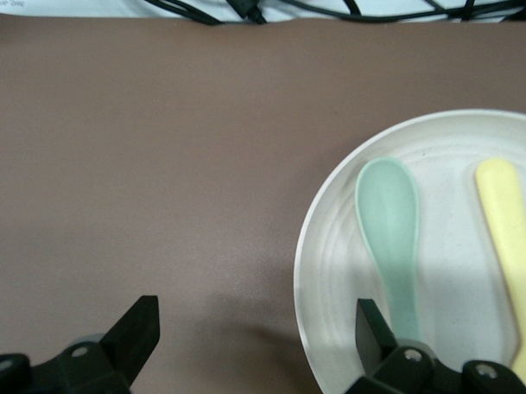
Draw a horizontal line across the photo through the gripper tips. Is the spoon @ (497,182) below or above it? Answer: above
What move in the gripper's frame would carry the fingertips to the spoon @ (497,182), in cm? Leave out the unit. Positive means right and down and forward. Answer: [14.2, -6.4, 4.1]
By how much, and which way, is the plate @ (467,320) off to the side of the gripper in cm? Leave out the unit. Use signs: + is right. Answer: 11.7
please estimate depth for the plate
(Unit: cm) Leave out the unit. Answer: 18.8
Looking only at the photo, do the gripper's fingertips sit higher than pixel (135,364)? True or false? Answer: true
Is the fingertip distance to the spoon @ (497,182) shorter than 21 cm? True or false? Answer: true
